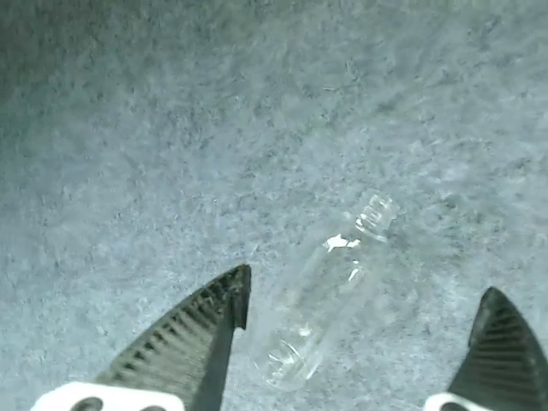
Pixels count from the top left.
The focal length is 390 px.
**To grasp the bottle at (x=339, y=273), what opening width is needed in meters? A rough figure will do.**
0.03 m

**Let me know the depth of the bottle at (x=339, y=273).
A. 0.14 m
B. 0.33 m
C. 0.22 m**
C

